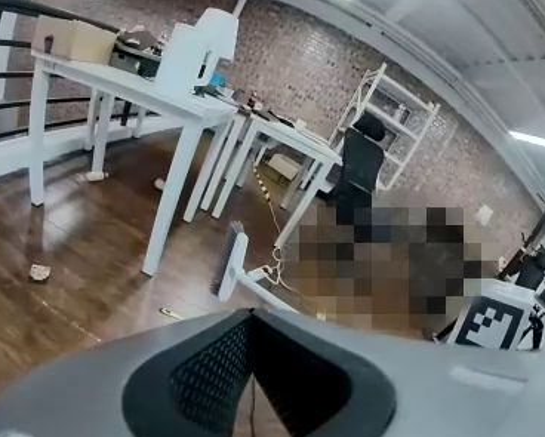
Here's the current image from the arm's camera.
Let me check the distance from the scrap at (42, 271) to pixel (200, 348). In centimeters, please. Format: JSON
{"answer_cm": 104.0}
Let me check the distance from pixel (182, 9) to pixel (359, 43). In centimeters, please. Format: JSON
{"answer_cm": 289.0}
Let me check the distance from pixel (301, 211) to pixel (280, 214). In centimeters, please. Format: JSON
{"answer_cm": 66.7}
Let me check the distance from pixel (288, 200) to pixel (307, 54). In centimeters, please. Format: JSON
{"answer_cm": 245.4}
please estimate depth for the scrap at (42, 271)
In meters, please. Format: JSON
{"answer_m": 0.608}
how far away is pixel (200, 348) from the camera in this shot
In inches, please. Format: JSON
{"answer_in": 2.8}
